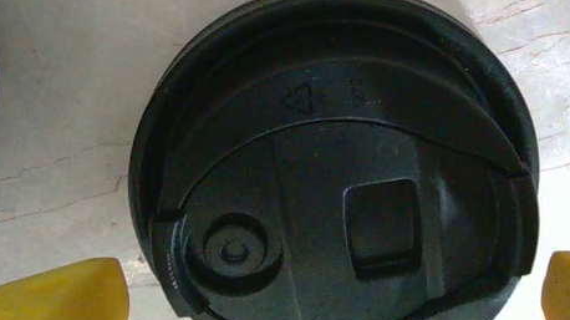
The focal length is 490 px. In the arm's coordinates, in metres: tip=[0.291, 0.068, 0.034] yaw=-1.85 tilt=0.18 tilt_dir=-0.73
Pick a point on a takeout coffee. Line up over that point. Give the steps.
Takeout coffee: pixel (332, 197)
Going straight down, the gripper lands at: (332, 273)
Gap right in the picture ≈ 0.000 m
Gap up in the picture ≈ 0.018 m
Picture right, in the arm's axes = (cos(yaw), sin(yaw)) = (cos(-1.85), sin(-1.85)) = (-0.276, -0.961)
Picture up, in the arm's axes = (-sin(yaw), cos(yaw)) = (0.961, -0.276)
Move = gap right · picture right + gap up · picture up = 0.000 · (-0.276, -0.961) + 0.018 · (0.961, -0.276) = (0.017, -0.005) m
New position = tip + move = (0.291, 0.068) + (0.017, -0.005) = (0.308, 0.063) m
Length of the move = √(0.017² + (-0.005)²) = 0.018 m
Lined up to begin with (within 0.02 m)? 0.018 < 0.02, so yes
